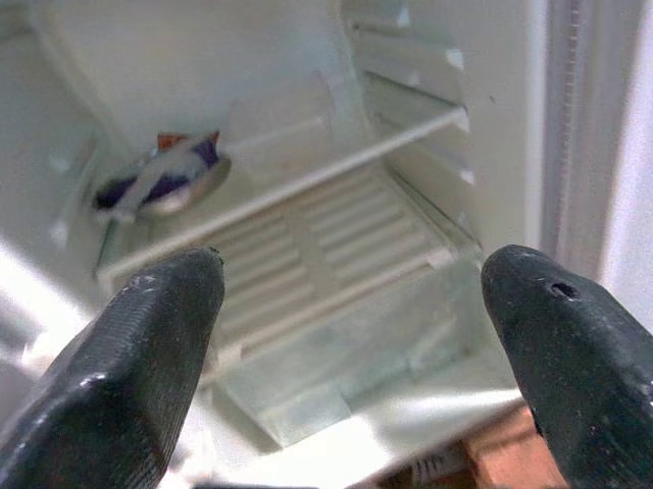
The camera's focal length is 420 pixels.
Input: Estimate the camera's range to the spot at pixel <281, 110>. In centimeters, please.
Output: The camera is 42.4 centimeters from the spot at pixel <281, 110>.
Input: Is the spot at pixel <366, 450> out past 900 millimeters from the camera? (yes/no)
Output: no
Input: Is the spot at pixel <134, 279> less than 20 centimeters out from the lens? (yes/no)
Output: yes
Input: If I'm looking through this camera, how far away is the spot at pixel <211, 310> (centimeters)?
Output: That's 9.4 centimeters.
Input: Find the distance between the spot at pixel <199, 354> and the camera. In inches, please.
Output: About 3.4 inches from the camera.
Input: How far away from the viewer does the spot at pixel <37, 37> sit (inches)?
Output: That's 18.8 inches.
